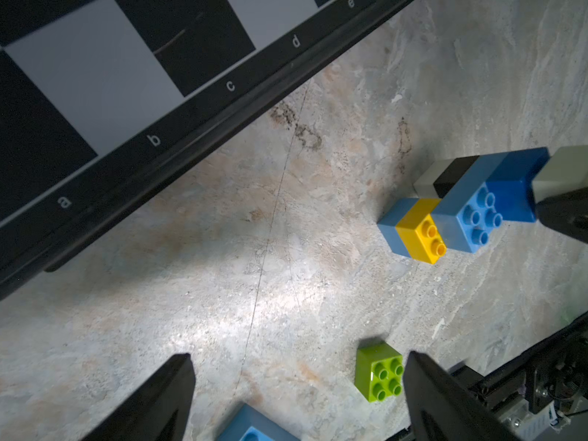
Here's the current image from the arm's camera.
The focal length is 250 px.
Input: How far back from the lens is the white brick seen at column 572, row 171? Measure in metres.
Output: 0.139 metres from the camera.
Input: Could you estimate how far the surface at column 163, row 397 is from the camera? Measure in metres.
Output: It's about 0.075 metres away.
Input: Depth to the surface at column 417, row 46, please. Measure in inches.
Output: It's 7.8 inches away.
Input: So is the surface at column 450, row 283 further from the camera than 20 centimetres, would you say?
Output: yes
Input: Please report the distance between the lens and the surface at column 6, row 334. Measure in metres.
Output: Maybe 0.122 metres.
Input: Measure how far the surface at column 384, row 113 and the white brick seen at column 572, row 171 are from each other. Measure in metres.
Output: Straight line: 0.116 metres.
